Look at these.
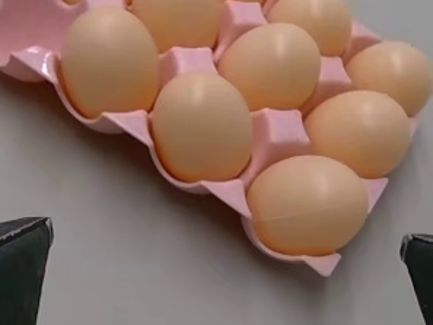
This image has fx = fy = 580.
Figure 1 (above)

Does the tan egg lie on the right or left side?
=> Left.
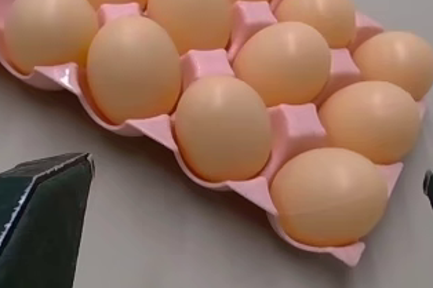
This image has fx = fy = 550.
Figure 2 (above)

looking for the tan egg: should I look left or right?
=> Right.
